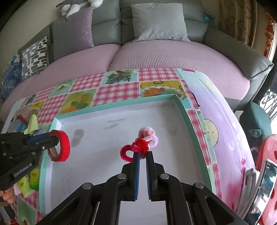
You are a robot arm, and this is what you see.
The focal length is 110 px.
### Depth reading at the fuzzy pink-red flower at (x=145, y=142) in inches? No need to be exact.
Approx. 5 inches

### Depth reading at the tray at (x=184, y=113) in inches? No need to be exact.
Approx. 8 inches

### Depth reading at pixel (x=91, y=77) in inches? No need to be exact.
Approx. 15 inches

